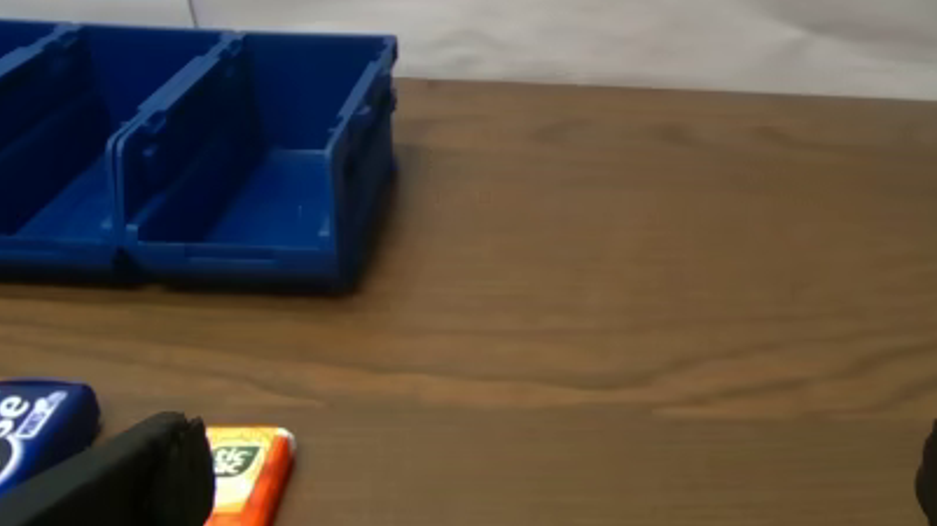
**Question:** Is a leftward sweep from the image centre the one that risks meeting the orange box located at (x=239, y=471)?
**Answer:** Yes

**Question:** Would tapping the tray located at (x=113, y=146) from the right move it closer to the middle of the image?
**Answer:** No

